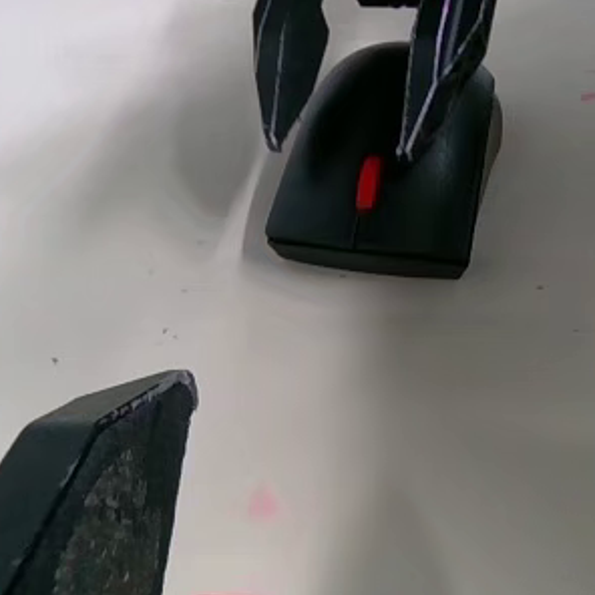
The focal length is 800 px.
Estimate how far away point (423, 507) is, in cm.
17.2
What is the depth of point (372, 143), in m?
0.228
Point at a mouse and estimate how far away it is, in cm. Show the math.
Pixel: (354, 208)
Edges: (296, 138), (483, 186)
Apparent size = √((483 − 296)² + (186 − 138)²) = 193 px
Real size ≈ 5.7 cm
Distance = focal length × real size / apparent size = 800 × 5.7 / 193 = 23.6 cm
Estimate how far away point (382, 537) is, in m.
0.167
